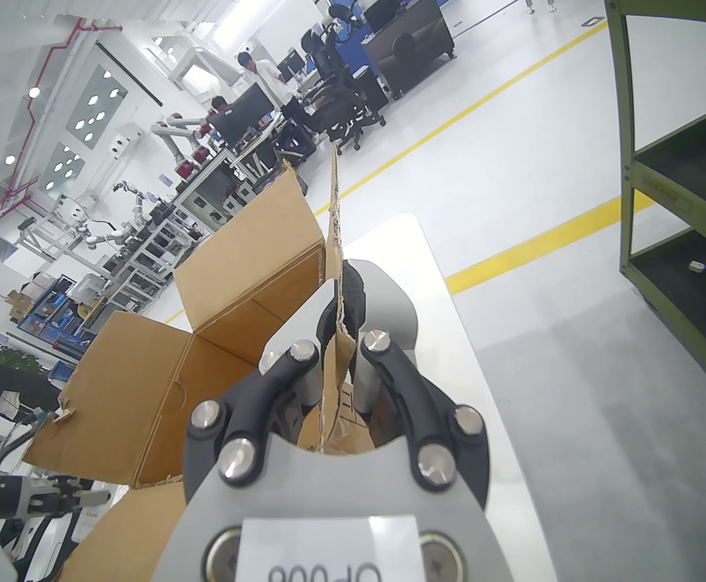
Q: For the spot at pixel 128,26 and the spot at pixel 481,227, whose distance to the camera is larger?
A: the spot at pixel 128,26
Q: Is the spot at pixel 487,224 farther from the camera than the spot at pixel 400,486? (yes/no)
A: yes
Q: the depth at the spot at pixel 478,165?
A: 1451 mm
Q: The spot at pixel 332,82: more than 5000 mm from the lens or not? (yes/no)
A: no
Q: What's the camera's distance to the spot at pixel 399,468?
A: 56 mm
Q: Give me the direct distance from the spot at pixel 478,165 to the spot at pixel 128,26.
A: 5971 mm
